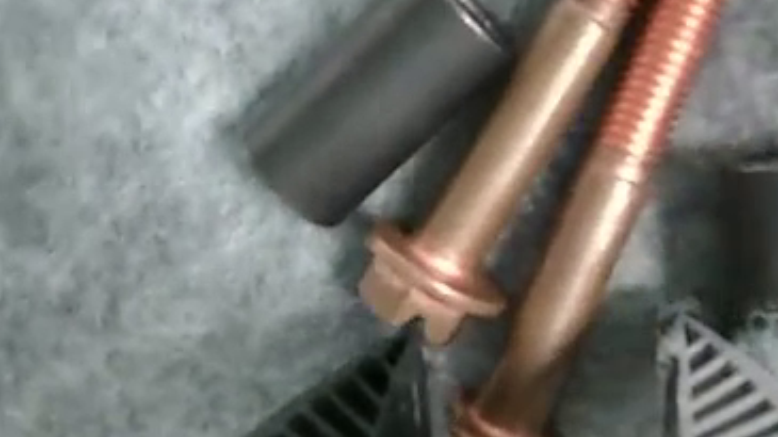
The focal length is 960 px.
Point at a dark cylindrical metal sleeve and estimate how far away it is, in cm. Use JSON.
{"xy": [399, 71], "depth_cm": 11.7}
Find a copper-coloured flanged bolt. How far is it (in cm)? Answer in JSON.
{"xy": [427, 278], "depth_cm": 11.8}
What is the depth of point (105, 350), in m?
0.14
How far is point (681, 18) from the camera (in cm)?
11.4
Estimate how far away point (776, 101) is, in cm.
11.9
